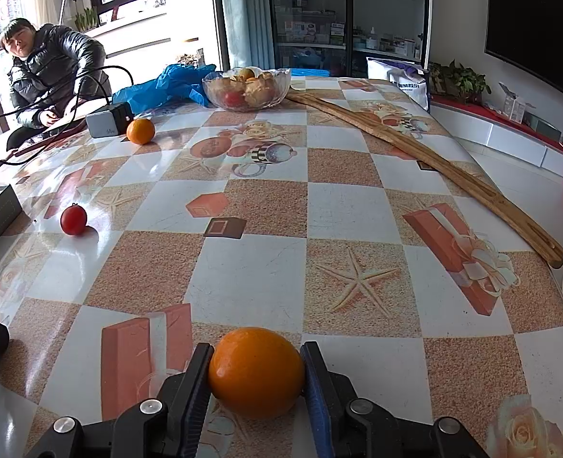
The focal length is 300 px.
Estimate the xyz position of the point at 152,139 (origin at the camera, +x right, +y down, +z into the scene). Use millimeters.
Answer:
(-151, -113, 321)

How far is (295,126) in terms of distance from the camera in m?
0.325

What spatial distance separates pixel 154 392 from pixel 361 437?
9.1 centimetres

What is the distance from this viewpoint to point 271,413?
0.286 ft

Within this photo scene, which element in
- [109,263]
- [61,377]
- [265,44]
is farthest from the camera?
[265,44]

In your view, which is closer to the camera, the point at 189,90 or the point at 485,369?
the point at 485,369

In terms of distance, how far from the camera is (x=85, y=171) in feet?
0.896

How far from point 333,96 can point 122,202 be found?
36.2 cm

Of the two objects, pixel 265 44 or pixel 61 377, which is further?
pixel 265 44

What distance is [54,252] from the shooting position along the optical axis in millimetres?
176

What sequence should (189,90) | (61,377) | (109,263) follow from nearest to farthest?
1. (61,377)
2. (109,263)
3. (189,90)

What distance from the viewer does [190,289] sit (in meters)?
0.150

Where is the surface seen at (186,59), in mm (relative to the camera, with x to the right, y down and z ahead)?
(-412, -806, 1163)

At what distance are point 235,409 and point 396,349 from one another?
0.079m

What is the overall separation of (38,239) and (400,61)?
1792 mm

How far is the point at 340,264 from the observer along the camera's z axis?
0.539 feet

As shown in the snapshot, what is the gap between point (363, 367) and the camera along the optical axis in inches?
4.61

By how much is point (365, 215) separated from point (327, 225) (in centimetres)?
2.9

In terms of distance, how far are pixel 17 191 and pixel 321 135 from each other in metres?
0.386

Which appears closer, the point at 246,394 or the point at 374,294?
the point at 246,394

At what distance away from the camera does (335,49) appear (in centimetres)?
152.8

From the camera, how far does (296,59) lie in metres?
1.606

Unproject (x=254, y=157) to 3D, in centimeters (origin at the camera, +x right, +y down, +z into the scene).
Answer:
(-2.4, -6.6, 26.4)
